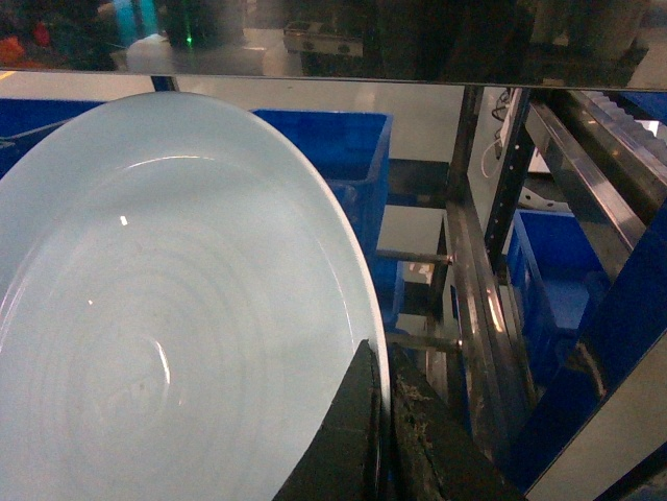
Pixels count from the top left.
### Along the viewing direction, how far away is the surface at (529, 106)?
79.5 cm.

### Is the surface at (386, 378) nearer than 15 cm to the camera or not?
Yes.

### depth of the surface at (276, 276)
12.2 cm.

### So which is further, the surface at (625, 281) or the surface at (297, 359)?
The surface at (625, 281).

### So how far away from us is the surface at (117, 282) in this picture?
14.8 cm.

